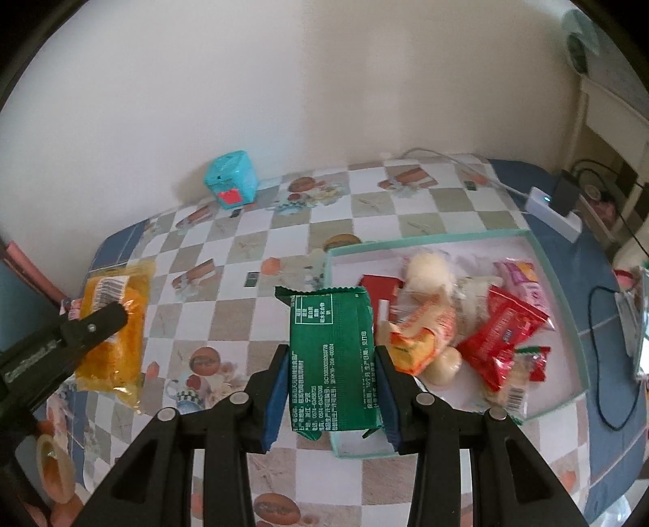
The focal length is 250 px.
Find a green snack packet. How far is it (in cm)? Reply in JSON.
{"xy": [332, 392], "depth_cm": 10.2}
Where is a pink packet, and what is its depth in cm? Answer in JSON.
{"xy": [519, 275], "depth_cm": 22.3}
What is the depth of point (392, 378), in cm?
9.0
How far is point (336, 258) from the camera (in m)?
0.308
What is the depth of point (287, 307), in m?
0.305
